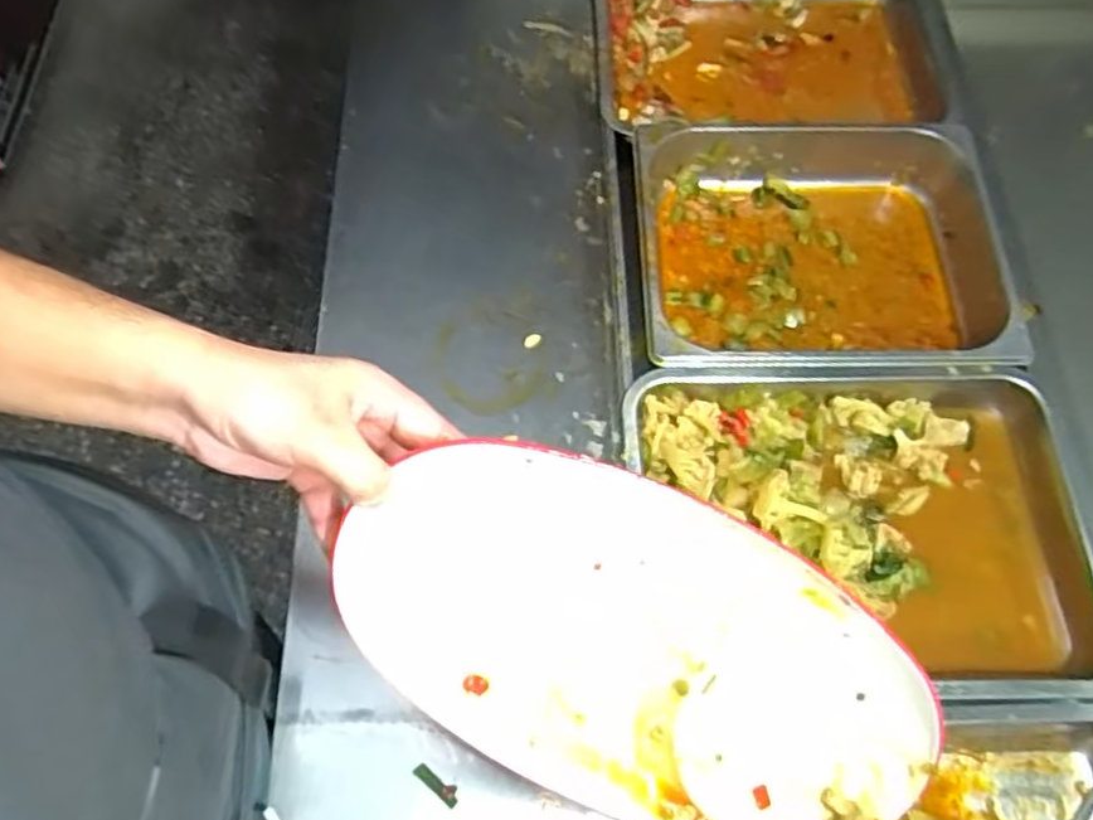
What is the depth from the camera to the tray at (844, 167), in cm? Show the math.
Opposite edges: (641, 248), (1006, 248)
True size across the line of sight ≈ 32.8 cm
Size in the image = 1006 − 641 = 365 px
Focal length ≈ 790 px
Depth = focal length × true size / size in the image = 790 × 32.8 / 365 = 71.0 cm
